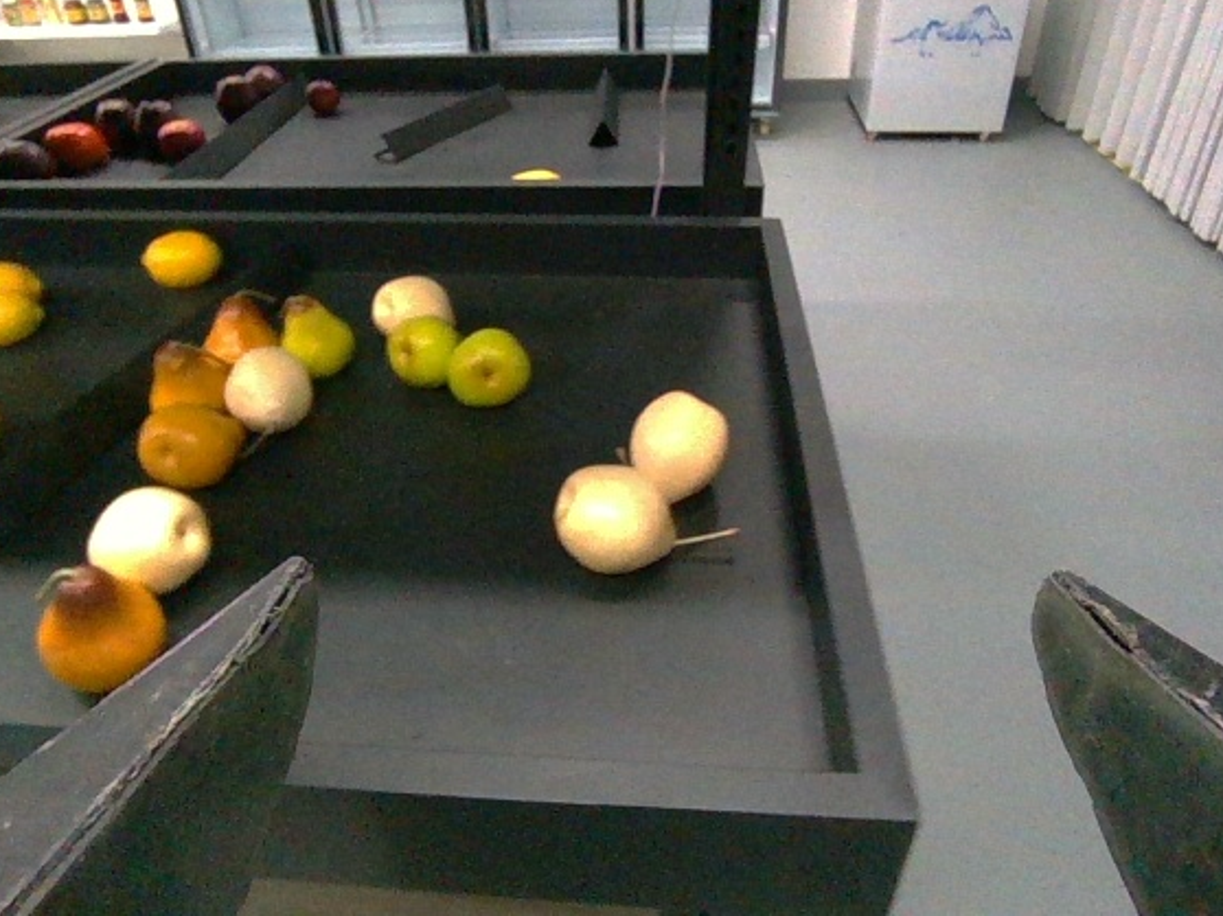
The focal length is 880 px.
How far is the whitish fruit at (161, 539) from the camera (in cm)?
66.0
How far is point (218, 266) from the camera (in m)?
1.042
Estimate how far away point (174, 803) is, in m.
0.072
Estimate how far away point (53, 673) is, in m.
0.556
